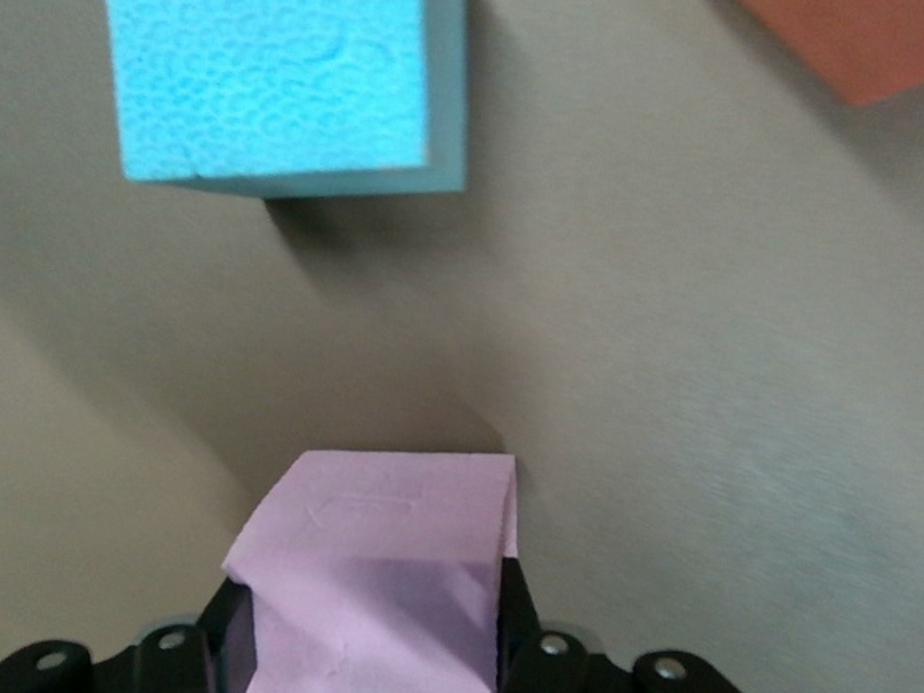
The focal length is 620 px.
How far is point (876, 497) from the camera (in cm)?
17.2
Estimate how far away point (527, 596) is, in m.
0.14
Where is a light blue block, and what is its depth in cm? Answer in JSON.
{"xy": [265, 90], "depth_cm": 11.1}
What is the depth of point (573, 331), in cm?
17.4
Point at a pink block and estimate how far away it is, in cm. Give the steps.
Pixel: (369, 556)
Opposite edges: (256, 600), (497, 600)
Apparent size = 497 - 256 = 241 px
Physical size ≈ 5.1 cm
Depth = focal length × physical size / apparent size = 620 × 5.1 / 241 = 13.1 cm
